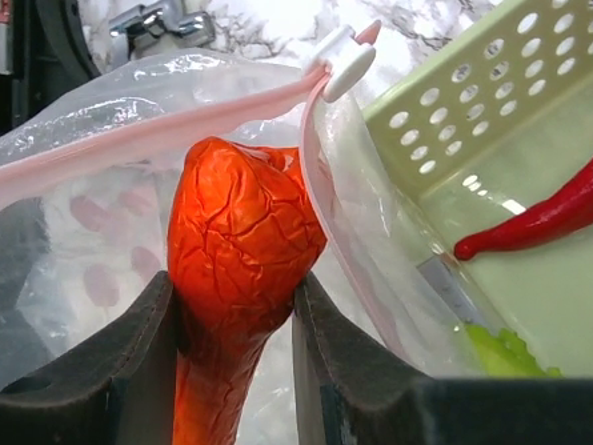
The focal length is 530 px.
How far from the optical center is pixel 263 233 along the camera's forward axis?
11.7 cm

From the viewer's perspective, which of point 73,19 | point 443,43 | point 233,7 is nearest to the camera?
point 443,43

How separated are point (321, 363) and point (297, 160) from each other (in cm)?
5.8

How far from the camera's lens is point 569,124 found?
25.2 centimetres

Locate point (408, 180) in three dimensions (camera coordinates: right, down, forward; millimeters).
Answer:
(53, -20, 252)

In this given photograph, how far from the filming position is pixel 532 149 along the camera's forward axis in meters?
0.256

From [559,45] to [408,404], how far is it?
234mm

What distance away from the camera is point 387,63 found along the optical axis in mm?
308

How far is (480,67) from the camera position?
21.0cm

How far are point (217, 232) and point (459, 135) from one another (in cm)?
16.1

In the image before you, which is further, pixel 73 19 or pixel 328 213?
pixel 73 19

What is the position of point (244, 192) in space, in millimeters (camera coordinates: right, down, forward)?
(-12, -7, 116)

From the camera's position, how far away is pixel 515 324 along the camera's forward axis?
23.8 cm

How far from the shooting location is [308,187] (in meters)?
0.123

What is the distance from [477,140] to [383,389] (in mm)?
239

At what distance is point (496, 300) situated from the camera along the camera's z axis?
9.63 inches

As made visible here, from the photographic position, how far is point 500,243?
238 mm

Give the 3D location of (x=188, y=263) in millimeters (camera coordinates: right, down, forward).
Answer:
(-25, 9, 121)

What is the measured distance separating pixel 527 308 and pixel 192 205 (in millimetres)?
178

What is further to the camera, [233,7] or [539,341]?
[233,7]

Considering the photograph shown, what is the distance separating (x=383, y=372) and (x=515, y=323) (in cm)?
18.4

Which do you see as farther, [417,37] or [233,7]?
[233,7]

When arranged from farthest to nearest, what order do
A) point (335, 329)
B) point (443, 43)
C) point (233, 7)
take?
point (233, 7) > point (443, 43) > point (335, 329)
